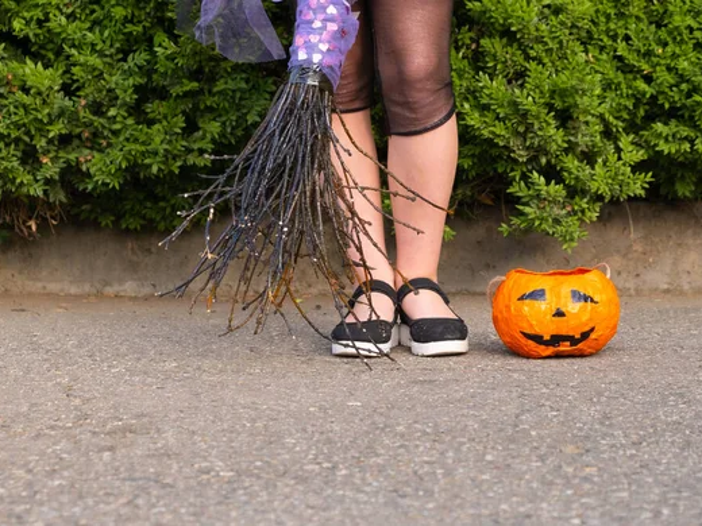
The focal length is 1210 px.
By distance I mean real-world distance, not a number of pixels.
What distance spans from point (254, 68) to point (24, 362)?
5.15 feet

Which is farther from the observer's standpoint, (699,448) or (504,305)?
(504,305)

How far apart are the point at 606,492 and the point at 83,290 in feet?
10.7

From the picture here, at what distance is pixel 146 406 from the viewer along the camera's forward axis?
9.31 ft

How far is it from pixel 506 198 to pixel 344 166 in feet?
6.01

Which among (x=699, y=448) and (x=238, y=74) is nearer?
(x=699, y=448)

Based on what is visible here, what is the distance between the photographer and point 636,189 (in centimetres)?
446

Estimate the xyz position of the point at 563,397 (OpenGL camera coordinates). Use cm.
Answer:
(51, -32, -290)

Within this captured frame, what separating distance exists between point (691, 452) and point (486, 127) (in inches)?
84.8

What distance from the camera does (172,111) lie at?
14.8 feet

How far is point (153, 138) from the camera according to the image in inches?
177

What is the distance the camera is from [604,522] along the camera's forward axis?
2033mm

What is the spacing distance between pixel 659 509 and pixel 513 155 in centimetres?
247

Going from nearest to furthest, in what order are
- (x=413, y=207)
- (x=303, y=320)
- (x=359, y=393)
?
(x=359, y=393) → (x=413, y=207) → (x=303, y=320)

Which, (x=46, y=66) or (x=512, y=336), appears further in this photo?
(x=46, y=66)

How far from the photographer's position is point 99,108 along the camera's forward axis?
4.57 meters

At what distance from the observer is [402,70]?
11.3 ft

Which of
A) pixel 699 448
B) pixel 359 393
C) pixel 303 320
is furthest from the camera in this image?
pixel 303 320

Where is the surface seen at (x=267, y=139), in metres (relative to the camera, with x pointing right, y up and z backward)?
(-0.22, 0.33, -3.24)

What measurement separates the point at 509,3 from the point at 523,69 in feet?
0.89

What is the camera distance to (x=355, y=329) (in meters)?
3.50

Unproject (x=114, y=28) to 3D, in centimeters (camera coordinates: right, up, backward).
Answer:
(-87, 86, -444)

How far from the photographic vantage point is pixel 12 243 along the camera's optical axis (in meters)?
5.02
